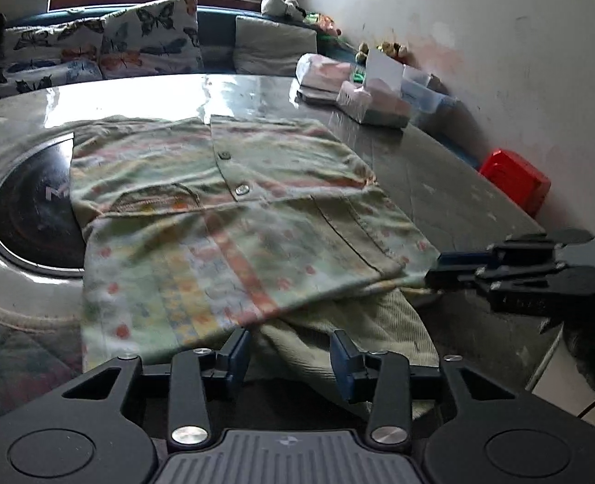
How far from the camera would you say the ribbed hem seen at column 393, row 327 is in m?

0.219 m

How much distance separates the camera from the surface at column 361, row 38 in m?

2.176 m

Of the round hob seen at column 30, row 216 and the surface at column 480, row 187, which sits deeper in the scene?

the surface at column 480, row 187

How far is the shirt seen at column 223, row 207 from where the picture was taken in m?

0.260 m

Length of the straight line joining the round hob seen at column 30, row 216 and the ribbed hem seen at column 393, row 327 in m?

0.303 m

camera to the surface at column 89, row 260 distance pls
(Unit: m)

0.195 m

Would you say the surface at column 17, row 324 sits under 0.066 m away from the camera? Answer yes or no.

no

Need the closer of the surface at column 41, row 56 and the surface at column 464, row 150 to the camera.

the surface at column 41, row 56

